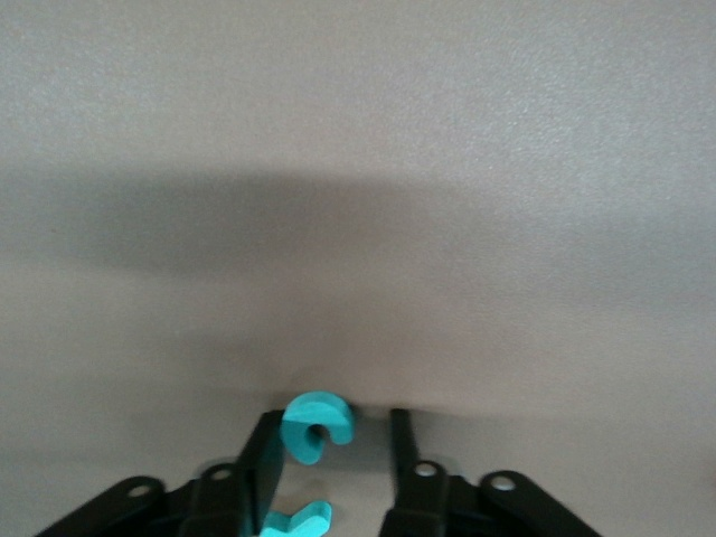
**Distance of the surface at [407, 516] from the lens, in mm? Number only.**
90

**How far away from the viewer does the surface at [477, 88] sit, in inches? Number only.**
5.1

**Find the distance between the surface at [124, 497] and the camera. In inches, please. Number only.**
4.1

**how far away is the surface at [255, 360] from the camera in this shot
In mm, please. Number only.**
152

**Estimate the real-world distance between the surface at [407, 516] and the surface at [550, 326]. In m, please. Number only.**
0.084

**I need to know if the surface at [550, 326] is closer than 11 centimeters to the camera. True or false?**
False.

